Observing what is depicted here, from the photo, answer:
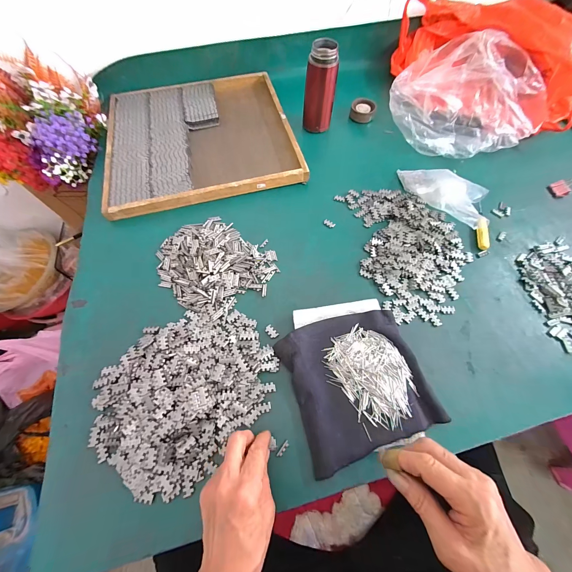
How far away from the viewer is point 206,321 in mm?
398

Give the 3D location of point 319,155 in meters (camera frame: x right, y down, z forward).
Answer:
(0.074, -0.293, 0.580)

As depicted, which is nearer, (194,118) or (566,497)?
(194,118)

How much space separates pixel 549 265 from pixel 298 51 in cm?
76.1

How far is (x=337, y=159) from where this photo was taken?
1.887 feet

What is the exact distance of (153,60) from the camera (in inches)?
25.79

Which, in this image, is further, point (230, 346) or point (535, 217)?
point (535, 217)

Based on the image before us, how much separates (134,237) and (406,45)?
0.82m

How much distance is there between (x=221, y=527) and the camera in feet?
0.79

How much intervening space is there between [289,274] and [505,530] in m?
0.36

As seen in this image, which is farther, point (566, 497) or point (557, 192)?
point (566, 497)

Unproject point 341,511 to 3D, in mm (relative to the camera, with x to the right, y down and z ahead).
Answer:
(93, 375, 429)

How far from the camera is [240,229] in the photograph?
0.48 m

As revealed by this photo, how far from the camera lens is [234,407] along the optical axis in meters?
0.34

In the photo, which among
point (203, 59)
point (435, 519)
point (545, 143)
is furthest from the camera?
point (203, 59)

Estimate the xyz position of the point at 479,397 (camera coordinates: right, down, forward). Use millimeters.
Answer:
(275, 158, 366)

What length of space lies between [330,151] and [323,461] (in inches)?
23.31

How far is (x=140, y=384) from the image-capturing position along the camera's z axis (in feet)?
1.10

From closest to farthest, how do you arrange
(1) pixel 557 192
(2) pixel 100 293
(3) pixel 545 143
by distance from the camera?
1. (2) pixel 100 293
2. (1) pixel 557 192
3. (3) pixel 545 143

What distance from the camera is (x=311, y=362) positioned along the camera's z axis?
360 millimetres

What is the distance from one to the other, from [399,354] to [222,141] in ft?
1.92

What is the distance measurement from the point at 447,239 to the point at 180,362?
1.595ft

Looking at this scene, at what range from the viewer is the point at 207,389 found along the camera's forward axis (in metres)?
0.33
